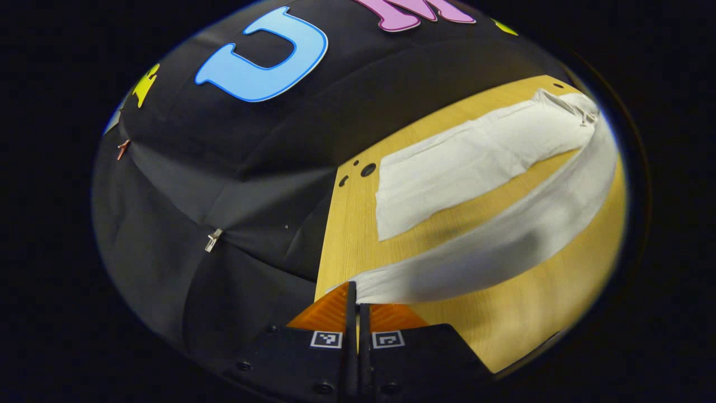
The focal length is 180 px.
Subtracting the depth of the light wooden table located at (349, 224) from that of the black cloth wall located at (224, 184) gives 3.9 inches.
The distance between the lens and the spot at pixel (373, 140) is 20.9 inches.
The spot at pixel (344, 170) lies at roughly 22.9 inches from the camera.
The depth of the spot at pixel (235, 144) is 16.5 inches.
